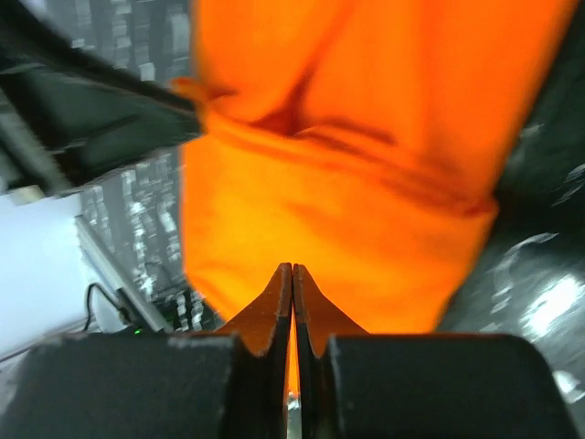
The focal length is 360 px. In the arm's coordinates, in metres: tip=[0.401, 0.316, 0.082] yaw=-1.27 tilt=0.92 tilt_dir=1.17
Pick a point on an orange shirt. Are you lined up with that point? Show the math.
Orange shirt: pixel (362, 121)
Where the gripper would land if lowered straight down: (356, 241)
Gap right in the picture ~ -0.006 m
Gap up in the picture ~ 0.057 m
Picture right, in the arm's axes = (cos(yaw), sin(yaw)) = (cos(-1.27), sin(-1.27)) = (0.296, -0.955)
Picture up, in the arm's axes = (-sin(yaw), cos(yaw)) = (0.955, 0.296)
Move = gap right * picture right + gap up * picture up = -0.006 * (0.296, -0.955) + 0.057 * (0.955, 0.296) = (0.053, 0.023) m
New position = tip + move = (0.401, 0.316) + (0.053, 0.023) = (0.454, 0.339) m
Distance to move = sqrt(0.053**2 + 0.023**2) = 0.058 m
Lined up (within 0.02 m)? 0.058 >= 0.02, so no
